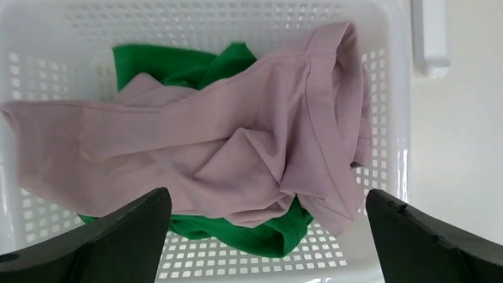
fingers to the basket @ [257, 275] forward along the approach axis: 2.9 cm
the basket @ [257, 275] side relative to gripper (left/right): left
